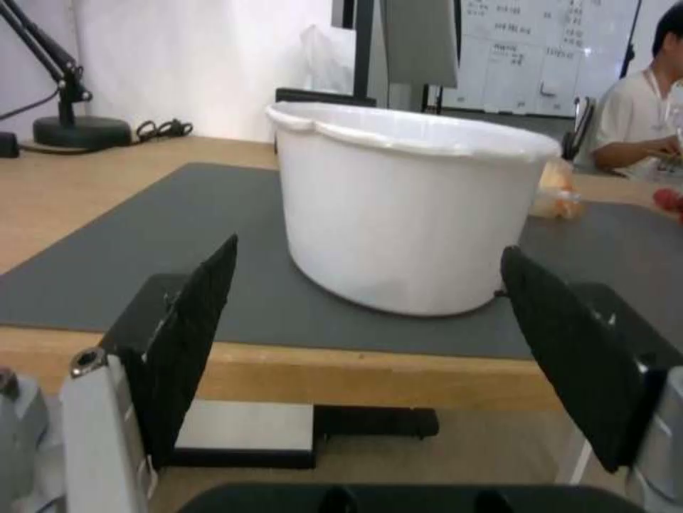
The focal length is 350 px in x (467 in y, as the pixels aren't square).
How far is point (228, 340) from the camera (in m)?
0.21
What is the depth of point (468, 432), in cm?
125.3
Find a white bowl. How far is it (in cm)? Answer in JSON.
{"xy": [406, 204], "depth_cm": 20.7}
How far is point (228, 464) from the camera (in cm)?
106.4
